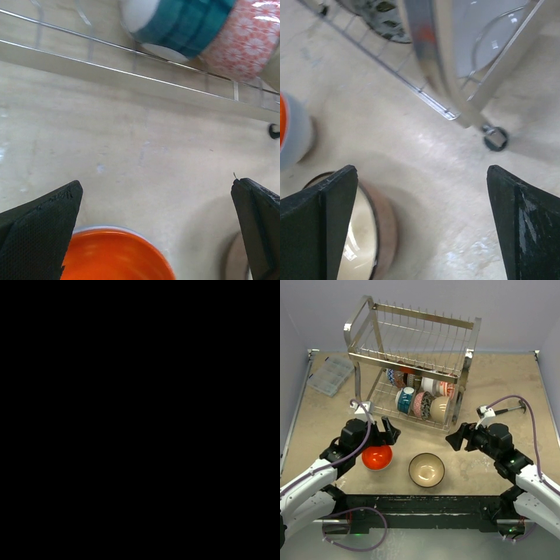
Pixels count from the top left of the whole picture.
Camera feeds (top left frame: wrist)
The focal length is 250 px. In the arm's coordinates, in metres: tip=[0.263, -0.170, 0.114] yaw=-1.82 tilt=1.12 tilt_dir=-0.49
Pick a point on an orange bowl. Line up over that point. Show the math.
Orange bowl: pixel (116, 256)
Where the gripper would land: (116, 190)
Offset right in the image ≈ -0.011 m
Offset up in the image ≈ -0.049 m
Image right, in the arm's axes = (cos(yaw), sin(yaw)) = (cos(-1.82), sin(-1.82)) = (-0.247, -0.969)
Image up, in the arm's axes = (-sin(yaw), cos(yaw)) = (0.969, -0.247)
Move = offset right * image right + offset up * image up = -0.011 * (-0.247, -0.969) + (-0.049) * (0.969, -0.247) = (-0.045, 0.023) m
Target = tip + move = (0.263, -0.170) + (-0.045, 0.023) = (0.218, -0.147) m
Distance to move = sqrt((-0.045)^2 + 0.023^2) = 0.051 m
Lined up before moving (within 0.02 m)? 0.051 >= 0.02, so no
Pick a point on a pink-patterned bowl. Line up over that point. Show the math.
Pink-patterned bowl: pixel (251, 36)
Where the gripper would land: (116, 190)
Offset right in the image ≈ 0.069 m
Offset up in the image ≈ 0.114 m
Image right, in the arm's axes = (cos(yaw), sin(yaw)) = (cos(-1.82), sin(-1.82)) = (-0.247, -0.969)
Image up, in the arm's axes = (-sin(yaw), cos(yaw)) = (0.969, -0.247)
Move = offset right * image right + offset up * image up = 0.069 * (-0.247, -0.969) + 0.114 * (0.969, -0.247) = (0.093, -0.095) m
Target = tip + move = (0.263, -0.170) + (0.093, -0.095) = (0.356, -0.265) m
Distance to move = sqrt(0.093^2 + (-0.095)^2) = 0.133 m
Lined up before moving (within 0.02 m)? 0.133 >= 0.02, so no
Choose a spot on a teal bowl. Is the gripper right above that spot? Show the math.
Teal bowl: pixel (186, 24)
Where the gripper would land: (116, 190)
Offset right in the image ≈ 0.014 m
Offset up in the image ≈ 0.108 m
Image right, in the arm's axes = (cos(yaw), sin(yaw)) = (cos(-1.82), sin(-1.82)) = (-0.247, -0.969)
Image up, in the arm's axes = (-sin(yaw), cos(yaw)) = (0.969, -0.247)
Move = offset right * image right + offset up * image up = 0.014 * (-0.247, -0.969) + 0.108 * (0.969, -0.247) = (0.101, -0.040) m
Target = tip + move = (0.263, -0.170) + (0.101, -0.040) = (0.364, -0.210) m
Distance to move = sqrt(0.101^2 + (-0.040)^2) = 0.109 m
Lined up (within 0.02 m)? 0.109 >= 0.02, so no
